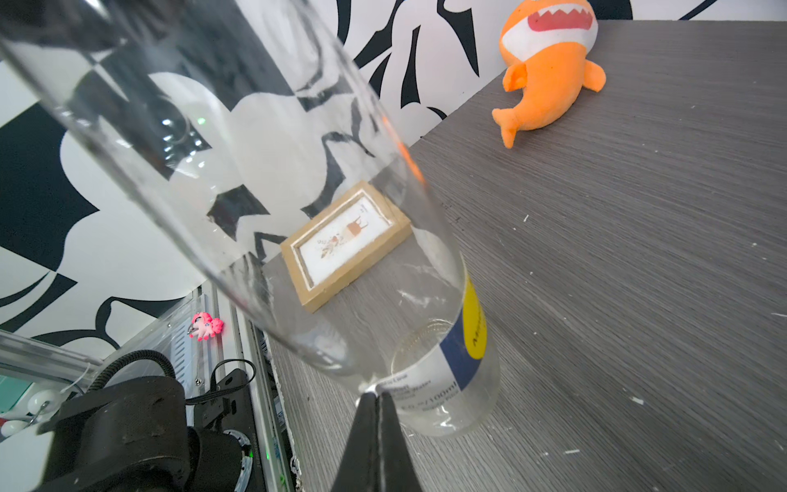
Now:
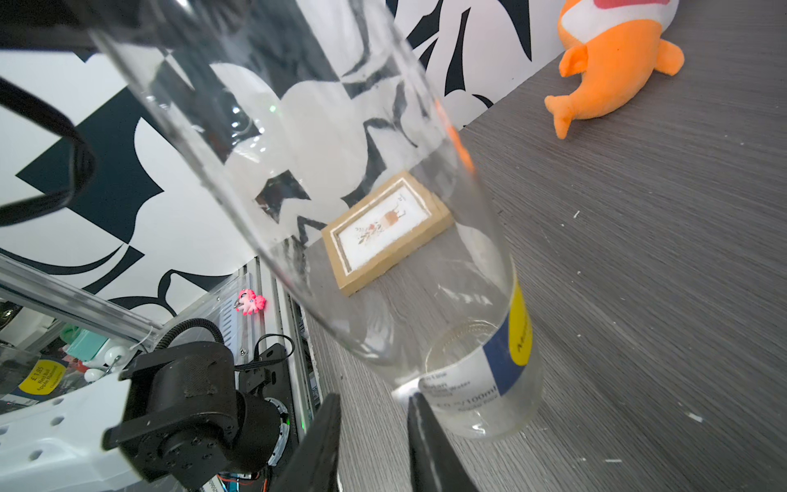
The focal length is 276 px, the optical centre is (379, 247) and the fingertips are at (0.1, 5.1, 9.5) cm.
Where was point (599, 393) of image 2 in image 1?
[556, 387]
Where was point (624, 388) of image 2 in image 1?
[576, 380]
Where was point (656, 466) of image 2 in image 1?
[608, 452]
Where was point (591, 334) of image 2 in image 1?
[546, 331]
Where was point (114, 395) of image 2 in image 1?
[32, 452]
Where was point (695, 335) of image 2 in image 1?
[632, 324]
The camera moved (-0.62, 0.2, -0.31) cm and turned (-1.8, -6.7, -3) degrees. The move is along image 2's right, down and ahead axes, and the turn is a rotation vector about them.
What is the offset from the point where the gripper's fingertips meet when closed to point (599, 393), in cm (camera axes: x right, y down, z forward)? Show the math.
In image 1: (556, 387)
Lens distortion: small
With the camera's turn undone = (556, 387) rotated by (1.8, 6.7, 3) degrees = (594, 398)
Disparity in x = 594 - 599 = -5 px, too small to triangulate
Estimated depth ~ 20.2 cm
Right of the camera ~ 16.2 cm
Down from the camera ~ 10.0 cm
Offset = (right, down, depth) - fingertips = (16.2, 10.0, 20.2) - (0.1, 5.1, 9.5) = (16.1, 4.9, 10.7) cm
Would the fingertips close on that exact spot? no
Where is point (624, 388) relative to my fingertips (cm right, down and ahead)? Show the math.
In image 1: (576, 380)
Lens distortion: small
With the camera's turn undone = (576, 380) rotated by (1.8, 6.7, 3) degrees = (618, 393)
Disparity in x = 618 - 624 = -6 px, too small to triangulate
Estimated depth ~ 19.8 cm
Right of the camera ~ 17.7 cm
Down from the camera ~ 9.4 cm
Offset = (right, down, depth) - fingertips = (17.7, 9.4, 19.8) - (0.1, 5.1, 9.5) = (17.6, 4.3, 10.3) cm
Would the fingertips close on that exact spot? no
